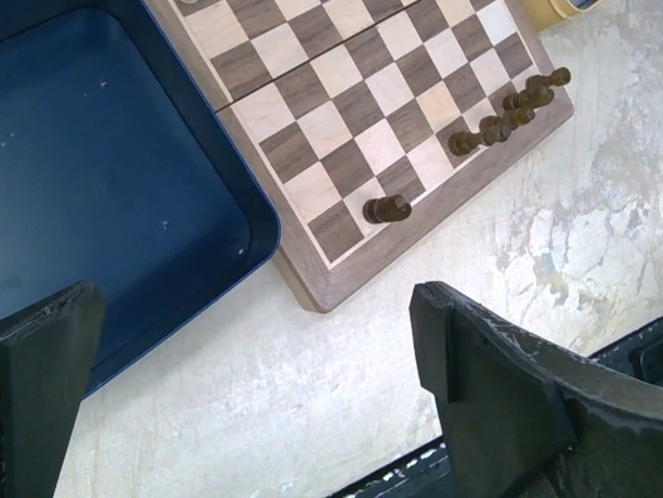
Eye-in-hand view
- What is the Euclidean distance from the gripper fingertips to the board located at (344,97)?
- ~238 mm.
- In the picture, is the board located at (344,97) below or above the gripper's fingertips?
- Above.
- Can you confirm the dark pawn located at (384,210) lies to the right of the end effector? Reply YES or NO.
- YES.
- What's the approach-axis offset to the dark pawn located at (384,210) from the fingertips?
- ~143 mm.
